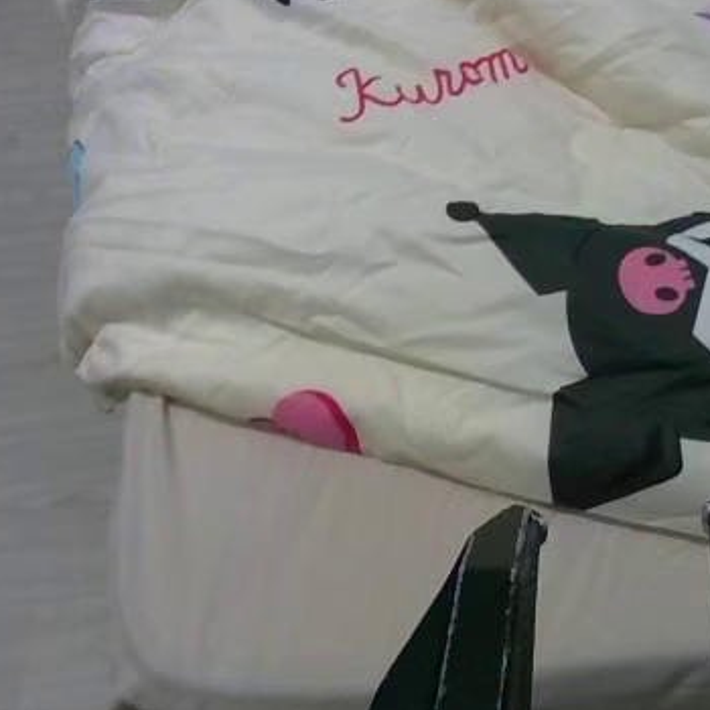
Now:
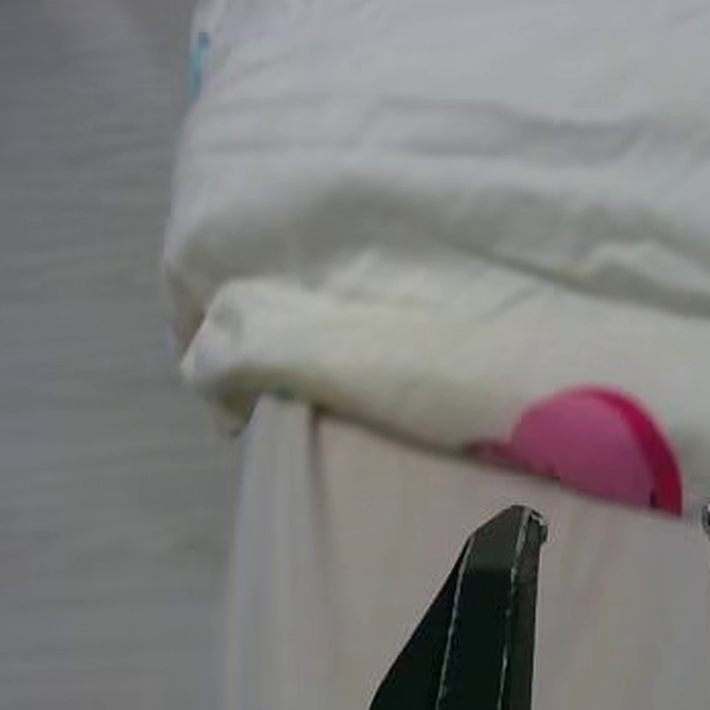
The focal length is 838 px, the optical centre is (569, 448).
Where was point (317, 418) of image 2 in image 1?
[167, 405]
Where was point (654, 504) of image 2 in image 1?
[347, 449]
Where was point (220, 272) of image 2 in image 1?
[103, 319]
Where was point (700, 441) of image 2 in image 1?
[363, 416]
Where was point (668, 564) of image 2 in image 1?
[353, 476]
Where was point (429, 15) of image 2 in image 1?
[226, 171]
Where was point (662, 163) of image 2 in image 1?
[346, 276]
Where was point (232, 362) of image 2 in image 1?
[114, 372]
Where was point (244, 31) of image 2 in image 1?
[109, 156]
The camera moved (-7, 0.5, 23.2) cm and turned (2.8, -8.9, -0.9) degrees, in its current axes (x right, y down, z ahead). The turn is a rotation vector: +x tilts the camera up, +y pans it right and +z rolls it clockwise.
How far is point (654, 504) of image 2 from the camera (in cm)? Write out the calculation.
Match in image 1: (347, 449)
Lens distortion: small
Without the rotation = (347, 449) rotated by (-2.8, 8.9, 0.9) degrees = (481, 487)
Disparity in x = 481 - 654 = -173 px
Pixels from centre = 481 - 569 = -88 px
Depth = (focal length * move right - pixels from centre * move ahead) / disparity = (838 * (-7) - (-88) * 23.2) / (-173) = (-5866 - (-2041.6)) / (-173) = -3824.4 / (-173) = 22.1 cm
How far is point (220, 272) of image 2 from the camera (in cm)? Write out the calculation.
Match in image 1: (103, 319)
Lens distortion: small
Without the rotation = (103, 319) rotated by (-2.8, 8.9, 0.9) degrees = (265, 362)
Disparity in y = 362 - 272 = 90 px
Pixels from centre = 362 - 448 = -86 px
Depth = (focal length * move down - pixels from centre * move ahead) / disparity = (838 * 0.5 - (-86) * 23.2) / 90 = (419 - (-1995.2)) / 90 = 2414.2 / 90 = 26.8 cm
